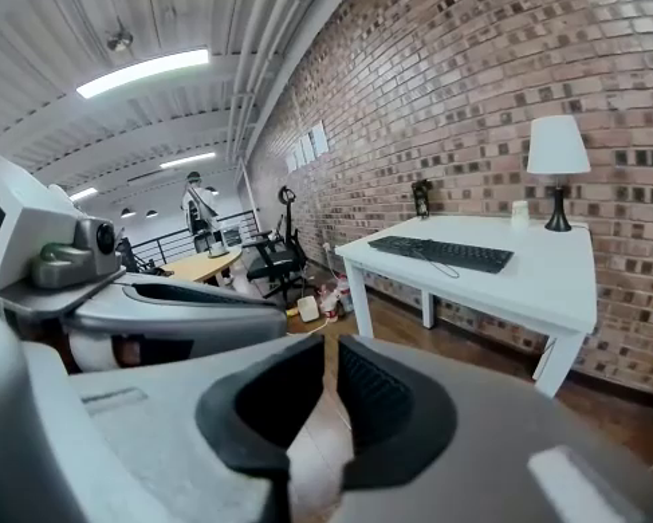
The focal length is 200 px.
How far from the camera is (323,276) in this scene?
2525 mm

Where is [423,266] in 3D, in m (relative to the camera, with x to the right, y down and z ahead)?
(0.263, 0.017, 0.524)

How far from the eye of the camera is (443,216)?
93.5cm

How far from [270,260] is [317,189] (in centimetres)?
93.0

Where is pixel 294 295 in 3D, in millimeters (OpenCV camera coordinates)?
(-348, 375, 2198)

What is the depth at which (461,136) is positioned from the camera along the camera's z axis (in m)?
0.69

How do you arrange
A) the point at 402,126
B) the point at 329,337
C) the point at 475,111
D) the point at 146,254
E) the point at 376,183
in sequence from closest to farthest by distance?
1. the point at 475,111
2. the point at 402,126
3. the point at 376,183
4. the point at 329,337
5. the point at 146,254

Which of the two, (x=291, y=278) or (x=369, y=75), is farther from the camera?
(x=291, y=278)

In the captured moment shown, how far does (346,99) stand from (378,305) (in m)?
1.66

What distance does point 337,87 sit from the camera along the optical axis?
120.5 cm

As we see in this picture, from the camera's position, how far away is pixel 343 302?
5.586ft

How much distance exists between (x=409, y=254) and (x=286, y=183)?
2.73 meters

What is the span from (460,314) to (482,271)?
33.26 inches

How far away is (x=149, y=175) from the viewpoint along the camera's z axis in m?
3.56

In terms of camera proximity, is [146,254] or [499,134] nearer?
[499,134]

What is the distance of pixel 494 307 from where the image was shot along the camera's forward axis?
13.33 inches

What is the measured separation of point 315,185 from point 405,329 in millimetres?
1646

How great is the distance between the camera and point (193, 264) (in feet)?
4.12

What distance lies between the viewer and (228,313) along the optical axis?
0.09m

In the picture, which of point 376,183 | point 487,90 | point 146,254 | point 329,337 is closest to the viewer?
point 487,90

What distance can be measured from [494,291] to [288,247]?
72.20 inches

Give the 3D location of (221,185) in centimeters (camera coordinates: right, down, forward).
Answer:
(-248.8, -173.1, 425.9)

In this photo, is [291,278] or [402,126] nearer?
[402,126]
